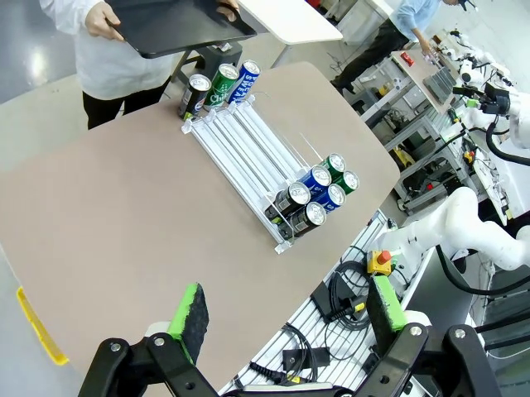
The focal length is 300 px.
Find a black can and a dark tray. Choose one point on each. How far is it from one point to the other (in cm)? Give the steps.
Black can: at (295, 196), depth ≈ 60.6 cm
Dark tray: at (159, 28), depth ≈ 59.4 cm
Difference in the image plane ≈ 50.3 cm
Depth difference = 60.6 - 59.4 = 1.2 cm
Straight-line distance = √(difference in the image plane² + depth difference²) = √(50.3² + 1.2²) = 50.3 cm
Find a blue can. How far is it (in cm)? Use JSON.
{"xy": [249, 74], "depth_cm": 71.7}
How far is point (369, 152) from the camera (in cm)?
104.2
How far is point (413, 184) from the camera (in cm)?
254.5
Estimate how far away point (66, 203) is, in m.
0.494
